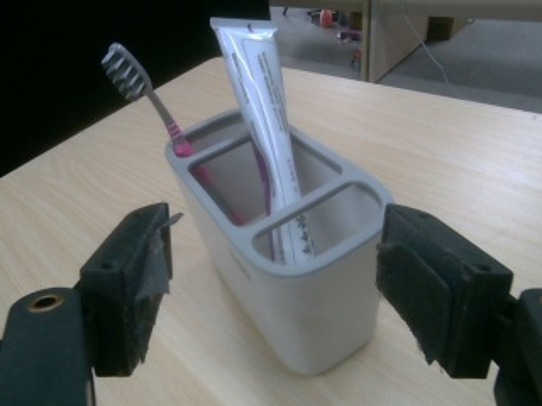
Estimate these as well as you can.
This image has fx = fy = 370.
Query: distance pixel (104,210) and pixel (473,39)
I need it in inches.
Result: 89.3 inches
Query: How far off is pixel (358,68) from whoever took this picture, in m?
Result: 2.051 metres
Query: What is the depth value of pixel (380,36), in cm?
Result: 179.9 centimetres
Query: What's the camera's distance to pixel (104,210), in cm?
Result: 37.8 centimetres
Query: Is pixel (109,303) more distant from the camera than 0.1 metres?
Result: No
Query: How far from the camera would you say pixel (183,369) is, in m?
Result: 0.243 metres
